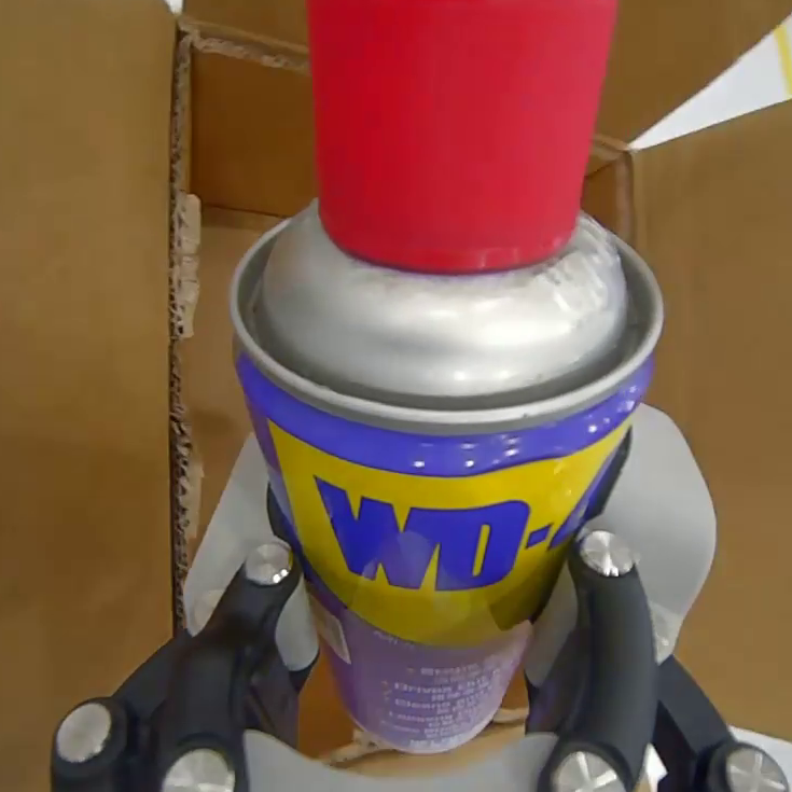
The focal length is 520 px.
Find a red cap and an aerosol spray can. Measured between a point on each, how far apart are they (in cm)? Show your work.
Red cap: pixel (459, 66), depth ≈ 4.9 cm
Aerosol spray can: pixel (445, 338), depth ≈ 6.2 cm
Gap across the image ≈ 2.5 cm
Depth gap = 6.2 − 4.9 = 1.3 cm
Straight-line distance = √(gap across the image² + depth gap²) = √(2.5² + 1.3²) = 2.8 cm
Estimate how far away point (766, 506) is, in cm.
23.4
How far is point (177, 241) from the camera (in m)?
0.192
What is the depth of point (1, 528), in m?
0.123
